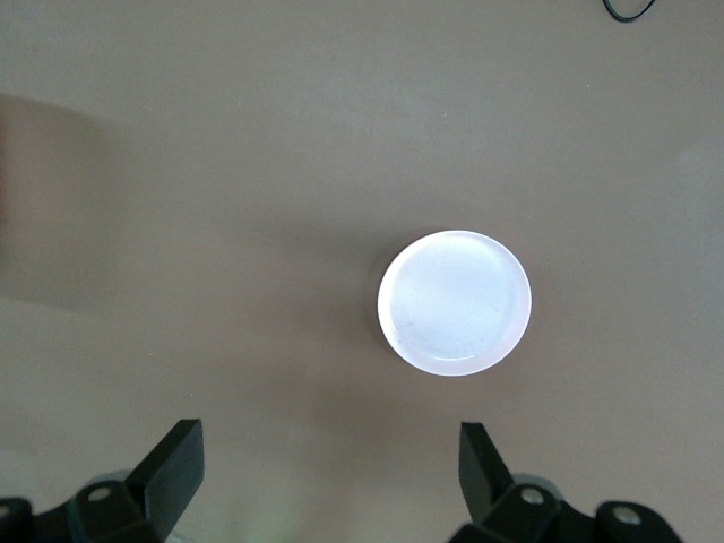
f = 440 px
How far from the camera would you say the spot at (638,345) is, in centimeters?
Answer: 54.5
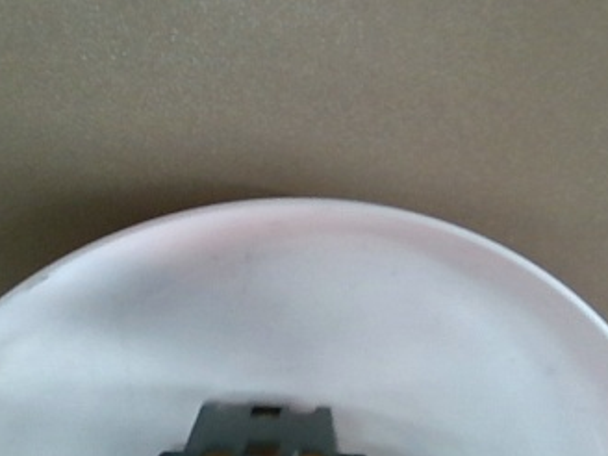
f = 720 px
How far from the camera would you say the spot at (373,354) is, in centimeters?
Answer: 15.7
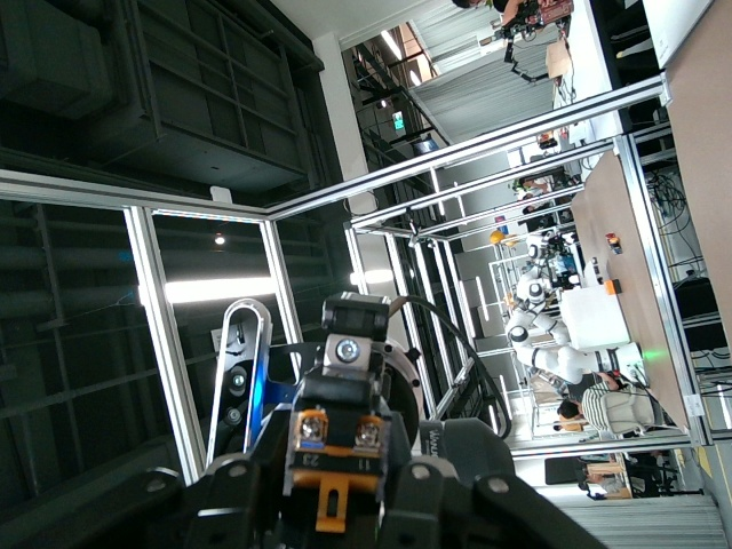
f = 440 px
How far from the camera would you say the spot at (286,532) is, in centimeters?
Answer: 12.5
